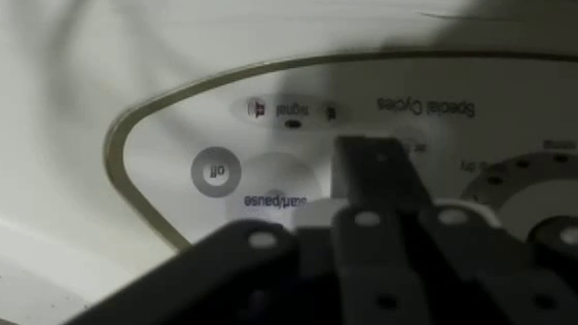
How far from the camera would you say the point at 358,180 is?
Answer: 14.8 cm.
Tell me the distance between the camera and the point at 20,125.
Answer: 25.9 cm.
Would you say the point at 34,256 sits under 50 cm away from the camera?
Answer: Yes.
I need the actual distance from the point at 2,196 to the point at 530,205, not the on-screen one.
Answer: 20.0 cm.
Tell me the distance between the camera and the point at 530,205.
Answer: 30.8 cm.
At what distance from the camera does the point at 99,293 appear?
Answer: 28.0 cm.
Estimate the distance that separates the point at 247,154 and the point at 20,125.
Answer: 8.2 cm.
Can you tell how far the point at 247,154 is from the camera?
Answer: 28.1 cm.
